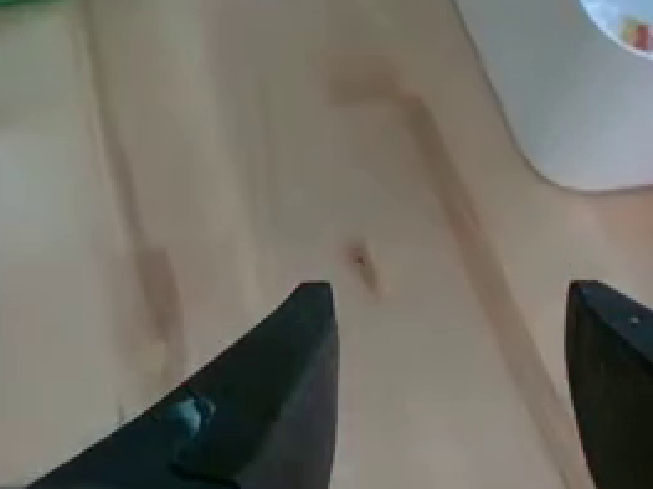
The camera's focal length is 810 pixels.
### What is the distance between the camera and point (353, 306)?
approx. 0.268 m

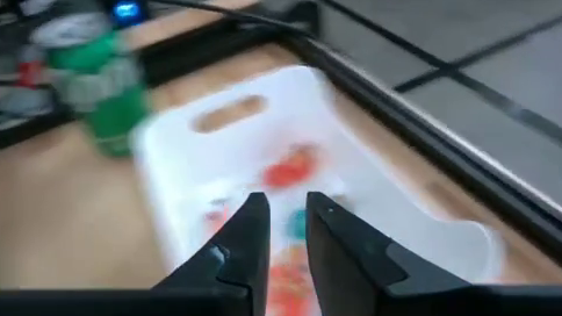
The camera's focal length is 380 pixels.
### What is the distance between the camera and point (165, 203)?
approx. 0.209 m

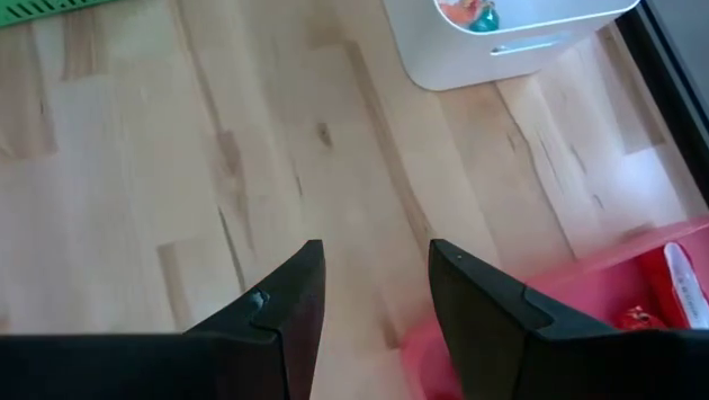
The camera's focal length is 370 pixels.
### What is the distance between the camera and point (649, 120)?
approx. 0.302 m

